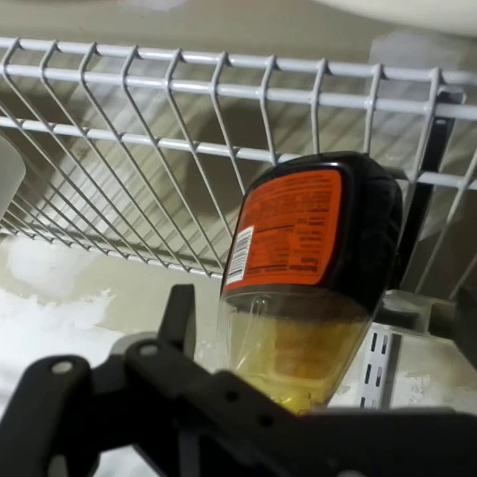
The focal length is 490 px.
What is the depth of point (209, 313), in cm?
52.3
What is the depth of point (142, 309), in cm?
54.1
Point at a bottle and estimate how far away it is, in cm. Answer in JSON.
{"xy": [311, 256], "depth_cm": 23.1}
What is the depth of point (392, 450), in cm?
8.6
